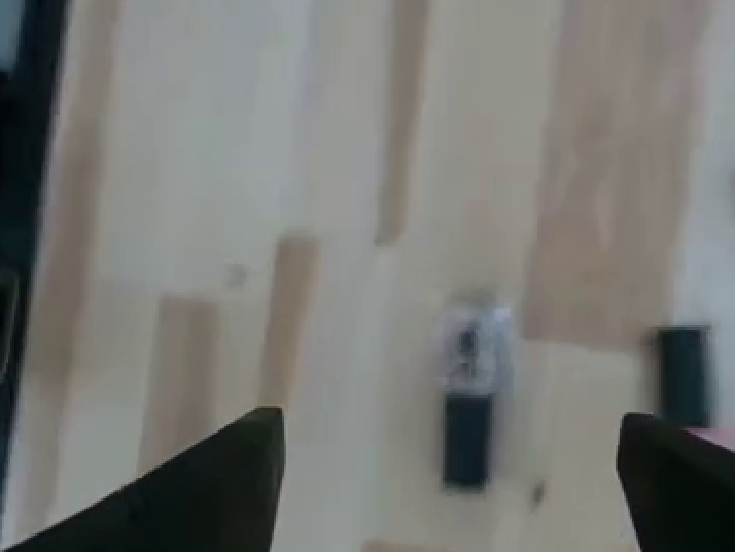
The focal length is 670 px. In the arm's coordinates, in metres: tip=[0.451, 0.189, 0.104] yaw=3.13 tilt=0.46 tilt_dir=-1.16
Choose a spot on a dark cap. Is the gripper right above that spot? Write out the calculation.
Dark cap: at (468, 443)
Where the gripper would land: (490, 406)
Gap right in the picture ≈ -0.007 m
Gap up in the picture ≈ -0.012 m
Picture right, in the arm's axes = (cos(yaw), sin(yaw)) = (cos(3.13), sin(3.13)) = (-1.000, 0.012)
Picture up, in the arm's axes = (-sin(yaw), cos(yaw)) = (-0.012, -1.000)
Move = gap right * picture right + gap up * picture up = -0.007 * (-1.000, 0.012) + (-0.012) * (-0.012, -1.000) = (0.007, 0.012) m
Target = tip + move = (0.451, 0.189) + (0.007, 0.012) = (0.458, 0.201) m
Length of the move = sqrt(0.007^2 + 0.012^2) = 0.014 m
Lined up (within 0.02 m)? 0.014 < 0.02, so yes
